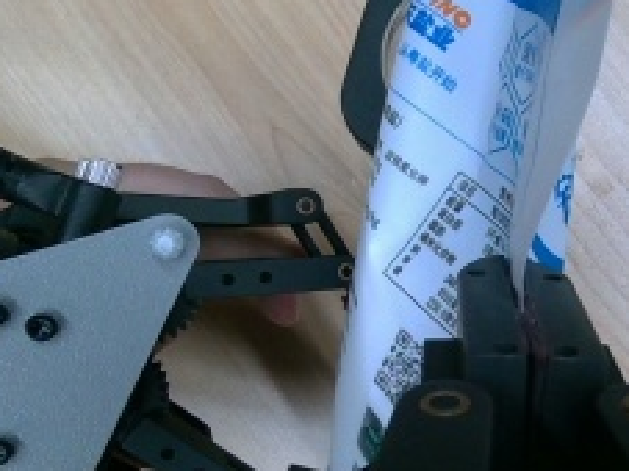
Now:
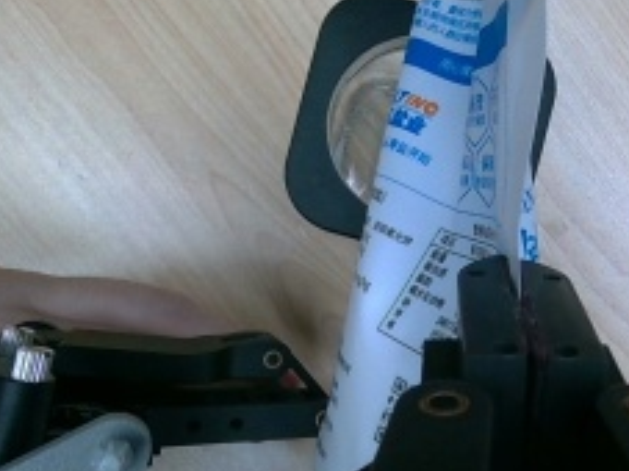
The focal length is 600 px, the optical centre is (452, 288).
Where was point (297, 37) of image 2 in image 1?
[357, 2]
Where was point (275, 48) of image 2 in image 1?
[336, 12]
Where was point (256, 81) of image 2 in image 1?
[317, 42]
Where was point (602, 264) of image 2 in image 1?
out of view
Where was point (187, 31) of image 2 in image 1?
out of view
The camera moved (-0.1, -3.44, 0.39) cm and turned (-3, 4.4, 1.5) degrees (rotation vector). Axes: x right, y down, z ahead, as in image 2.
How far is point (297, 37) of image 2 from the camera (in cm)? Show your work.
Match in image 1: (357, 2)
Lens distortion: small
Corrected for the turn = (357, 2) rotated by (3, -4.4, -1.5) degrees = (298, -39)
Shift in y = -39 - 37 = -76 px
Pixels from centre = -39 - 288 = -327 px
Depth = (focal length * move down - pixels from centre * move ahead) / shift = (600 * (-3.44) - (-327) * 0.39) / (-76) = (-2064 - (-127.53)) / (-76) = -1936.47 / (-76) = 25.5 cm
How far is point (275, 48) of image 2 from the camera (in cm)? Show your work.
Match in image 1: (336, 12)
Lens distortion: small
Corrected for the turn = (336, 12) rotated by (3, -4.4, -1.5) degrees = (276, -29)
Shift in y = -29 - 48 = -77 px
Pixels from centre = -29 - 288 = -317 px
Depth = (focal length * move down - pixels from centre * move ahead) / shift = (600 * (-3.44) - (-317) * 0.39) / (-77) = (-2064 - (-123.63)) / (-77) = -1940.37 / (-77) = 25.2 cm
